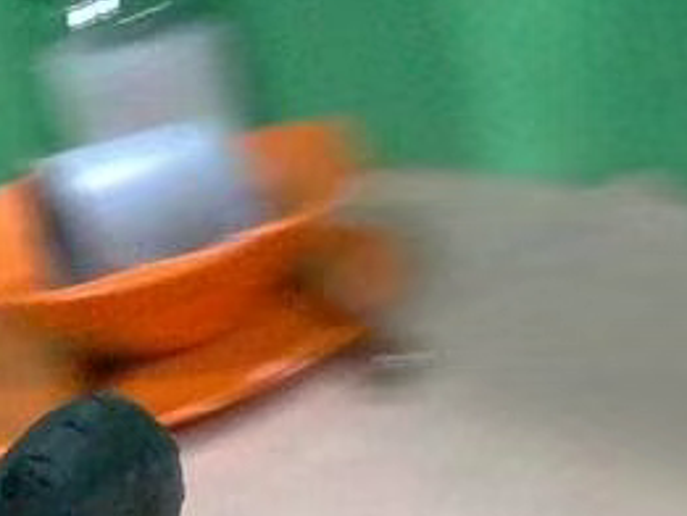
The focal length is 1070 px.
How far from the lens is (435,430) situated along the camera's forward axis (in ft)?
1.074

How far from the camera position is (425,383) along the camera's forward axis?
1.163ft

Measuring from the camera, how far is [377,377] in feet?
1.199

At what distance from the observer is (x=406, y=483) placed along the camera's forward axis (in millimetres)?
304

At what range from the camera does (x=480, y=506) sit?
0.284m

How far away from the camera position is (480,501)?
0.940 ft

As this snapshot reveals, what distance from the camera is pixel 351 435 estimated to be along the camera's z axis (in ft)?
1.102
